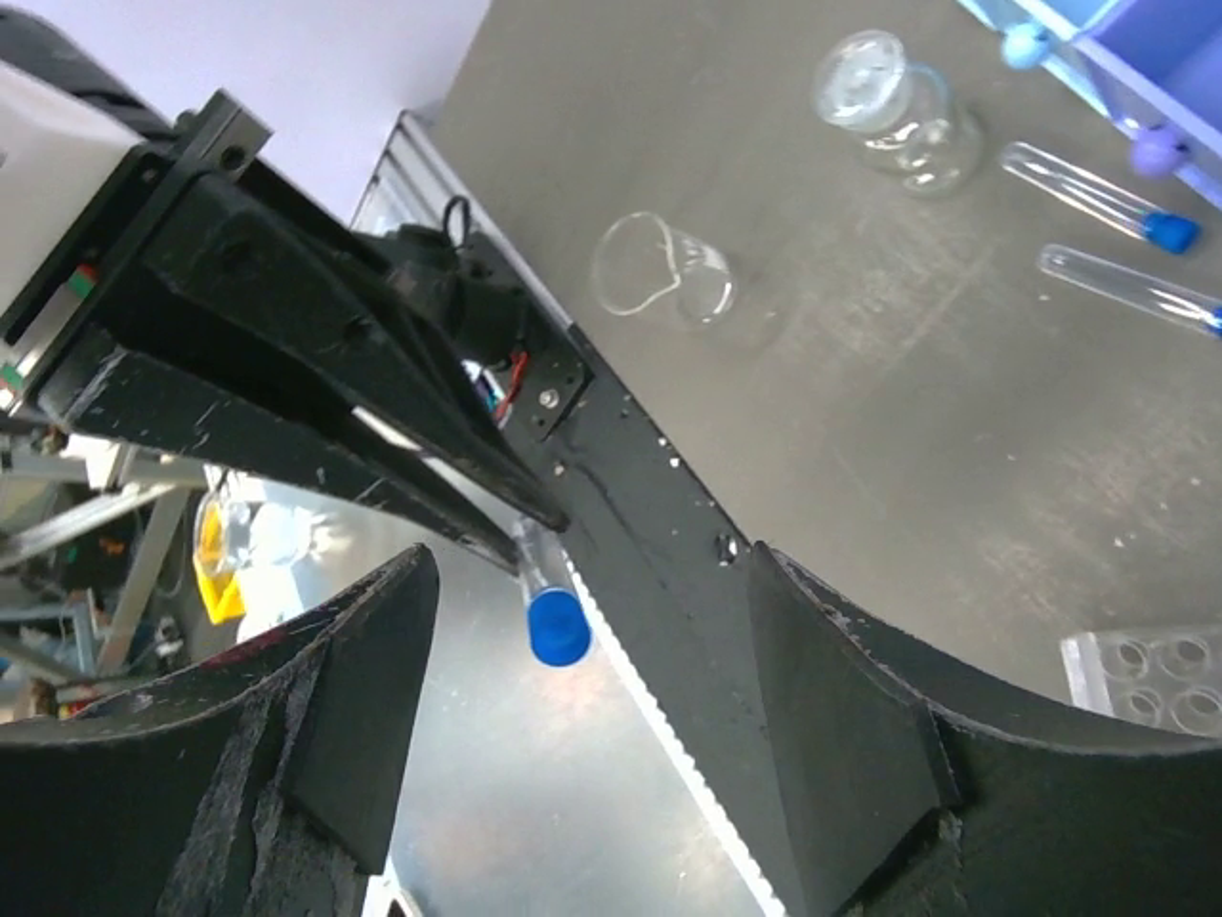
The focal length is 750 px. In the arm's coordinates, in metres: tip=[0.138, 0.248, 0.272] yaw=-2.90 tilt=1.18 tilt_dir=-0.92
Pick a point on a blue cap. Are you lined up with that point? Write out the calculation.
Blue cap: pixel (558, 625)
Going straight down, the gripper lands at: (991, 572)
Gap right in the picture ≈ -0.012 m
Gap up in the picture ≈ -0.012 m
Picture right, in the arm's axes = (cos(yaw), sin(yaw)) = (cos(-2.90), sin(-2.90)) = (-0.971, -0.239)
Picture up, in the arm's axes = (-sin(yaw), cos(yaw)) = (0.239, -0.971)
Move = gap right · picture right + gap up · picture up = -0.012 · (-0.971, -0.239) + (-0.012) · (0.239, -0.971) = (0.009, 0.015) m
Target = tip + move = (0.138, 0.248) + (0.009, 0.015) = (0.147, 0.263) m
Distance to move = √(0.009² + 0.015²) = 0.017 m
Lined up (within 0.02 m)? 0.017 < 0.02, so yes
